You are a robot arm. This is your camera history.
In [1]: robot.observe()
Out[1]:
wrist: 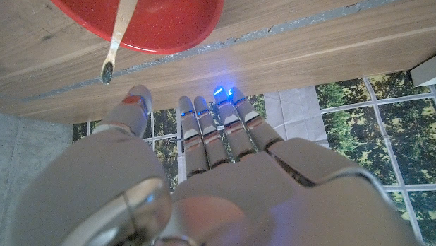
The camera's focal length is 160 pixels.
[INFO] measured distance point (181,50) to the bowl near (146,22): 2.0 inches
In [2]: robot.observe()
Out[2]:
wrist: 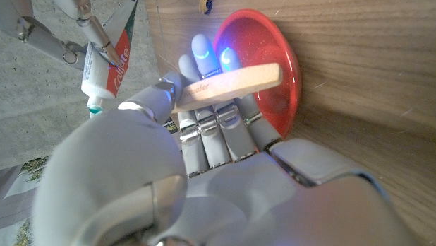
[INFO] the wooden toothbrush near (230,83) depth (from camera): 4.4 inches
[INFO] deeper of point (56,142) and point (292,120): Point (56,142)
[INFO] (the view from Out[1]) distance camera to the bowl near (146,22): 8.2 inches
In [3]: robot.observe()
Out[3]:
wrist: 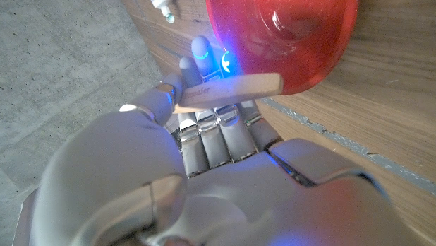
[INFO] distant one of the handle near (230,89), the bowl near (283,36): The bowl
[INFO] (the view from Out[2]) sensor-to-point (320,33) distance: 6.4 inches
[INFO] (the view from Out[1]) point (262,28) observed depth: 10.5 inches
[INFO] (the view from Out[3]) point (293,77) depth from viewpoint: 7.2 inches
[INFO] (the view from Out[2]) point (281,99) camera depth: 8.5 inches
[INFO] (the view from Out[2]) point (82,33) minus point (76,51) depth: 19.7 inches
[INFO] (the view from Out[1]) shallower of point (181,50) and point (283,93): Point (181,50)
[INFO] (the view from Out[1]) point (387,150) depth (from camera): 15.6 inches
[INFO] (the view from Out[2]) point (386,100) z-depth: 5.2 inches
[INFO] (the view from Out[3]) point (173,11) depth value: 15.8 inches
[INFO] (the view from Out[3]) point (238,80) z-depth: 4.5 inches
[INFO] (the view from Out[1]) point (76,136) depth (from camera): 30.6 inches
